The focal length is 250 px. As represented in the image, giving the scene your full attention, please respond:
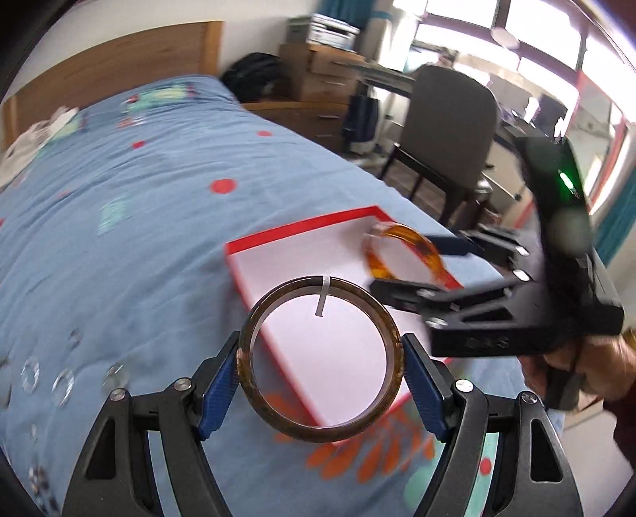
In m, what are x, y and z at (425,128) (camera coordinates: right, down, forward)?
(0.408, -0.570, 0.802)

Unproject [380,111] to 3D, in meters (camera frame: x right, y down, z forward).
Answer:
(0.393, -1.103, 1.402)

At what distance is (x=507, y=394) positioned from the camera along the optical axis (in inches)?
7.65

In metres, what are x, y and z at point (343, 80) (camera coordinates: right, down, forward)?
(0.139, -1.307, 1.304)

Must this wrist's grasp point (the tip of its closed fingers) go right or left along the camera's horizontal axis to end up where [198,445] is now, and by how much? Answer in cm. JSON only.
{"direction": "left", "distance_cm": 3.4}

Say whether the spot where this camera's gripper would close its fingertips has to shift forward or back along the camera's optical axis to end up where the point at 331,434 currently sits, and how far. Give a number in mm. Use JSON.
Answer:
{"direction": "back", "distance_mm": 50}

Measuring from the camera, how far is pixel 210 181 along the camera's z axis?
0.364m

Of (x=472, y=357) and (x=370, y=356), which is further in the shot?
(x=370, y=356)

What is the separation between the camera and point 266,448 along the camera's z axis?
144 mm

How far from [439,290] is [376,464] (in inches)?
5.83

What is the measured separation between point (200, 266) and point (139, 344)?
4.27 inches

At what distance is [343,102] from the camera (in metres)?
1.452

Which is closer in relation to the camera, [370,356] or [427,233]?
[370,356]

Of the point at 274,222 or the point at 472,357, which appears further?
the point at 274,222

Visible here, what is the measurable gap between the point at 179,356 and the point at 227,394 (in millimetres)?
128

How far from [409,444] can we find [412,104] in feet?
3.524

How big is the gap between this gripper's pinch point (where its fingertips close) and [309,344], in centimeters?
8.3

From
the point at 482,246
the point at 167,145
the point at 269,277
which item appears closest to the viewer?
the point at 482,246

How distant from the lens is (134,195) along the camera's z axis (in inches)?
12.09

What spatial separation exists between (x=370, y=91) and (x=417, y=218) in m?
1.529

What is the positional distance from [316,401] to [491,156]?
1.570 m

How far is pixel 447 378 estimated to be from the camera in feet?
0.247

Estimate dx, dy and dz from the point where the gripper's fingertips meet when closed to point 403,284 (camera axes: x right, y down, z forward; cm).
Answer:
(4.9, -2.6, 1.3)

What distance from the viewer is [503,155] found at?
102.7cm

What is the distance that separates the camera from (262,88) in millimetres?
1148

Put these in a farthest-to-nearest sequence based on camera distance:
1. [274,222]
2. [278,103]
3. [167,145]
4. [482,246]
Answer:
[278,103]
[167,145]
[274,222]
[482,246]

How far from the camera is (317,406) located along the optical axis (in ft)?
0.571
